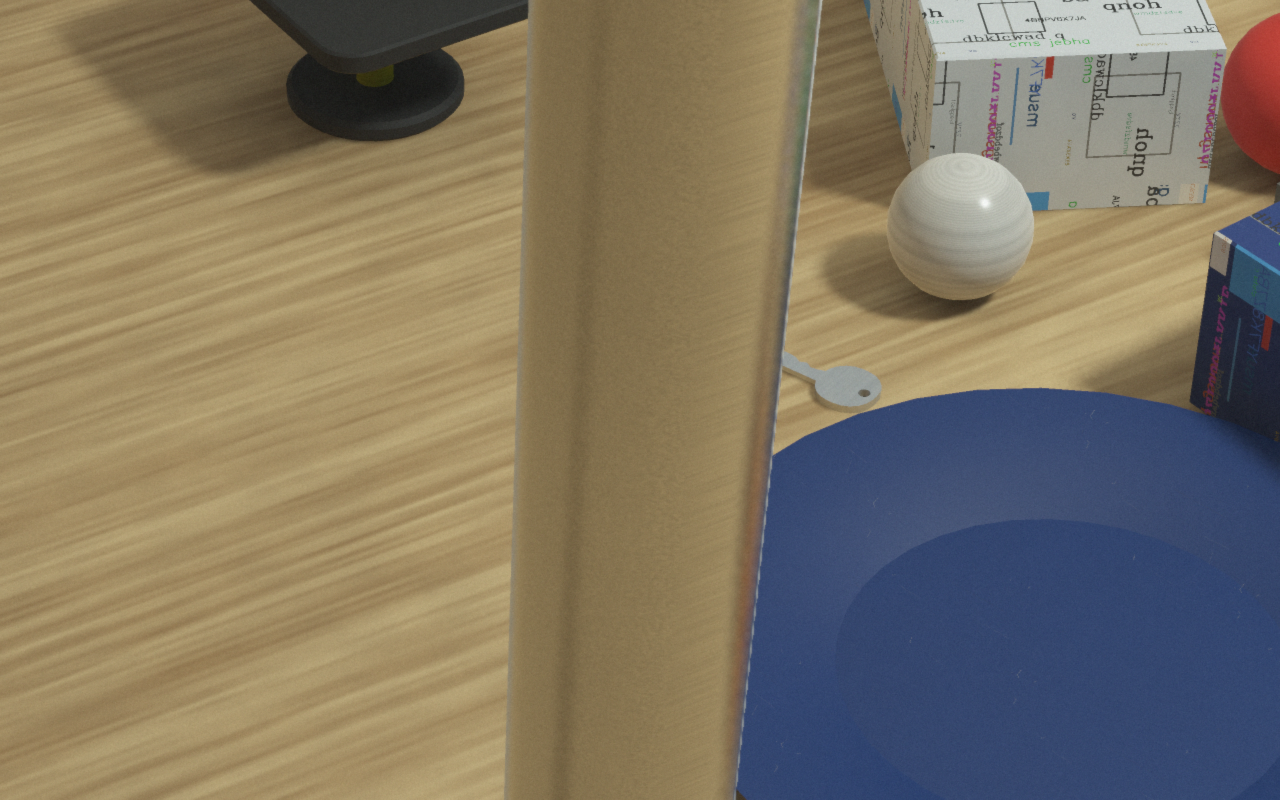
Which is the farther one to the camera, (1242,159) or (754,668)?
(1242,159)

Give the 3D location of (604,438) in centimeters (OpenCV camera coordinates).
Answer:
(-0.5, 0.6, 49.4)

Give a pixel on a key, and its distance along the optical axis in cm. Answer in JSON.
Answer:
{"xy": [838, 385], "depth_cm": 106.2}

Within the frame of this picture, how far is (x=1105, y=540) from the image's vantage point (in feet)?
3.28

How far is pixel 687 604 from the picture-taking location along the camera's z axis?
519mm

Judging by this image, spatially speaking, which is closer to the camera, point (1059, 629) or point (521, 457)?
point (521, 457)

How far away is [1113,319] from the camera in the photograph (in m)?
1.10

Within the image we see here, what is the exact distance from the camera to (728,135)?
0.45 meters

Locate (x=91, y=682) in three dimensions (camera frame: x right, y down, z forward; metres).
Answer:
(-0.159, 0.082, 0.952)

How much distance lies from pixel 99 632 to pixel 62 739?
46 millimetres

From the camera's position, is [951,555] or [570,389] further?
[951,555]

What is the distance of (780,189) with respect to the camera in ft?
1.54

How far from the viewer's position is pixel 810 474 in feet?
3.31

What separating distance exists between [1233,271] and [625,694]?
52.8cm

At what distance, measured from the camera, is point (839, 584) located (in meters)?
0.98

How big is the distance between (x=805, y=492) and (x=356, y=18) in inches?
9.89

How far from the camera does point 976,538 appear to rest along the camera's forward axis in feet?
3.28

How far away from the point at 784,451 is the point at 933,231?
0.350ft
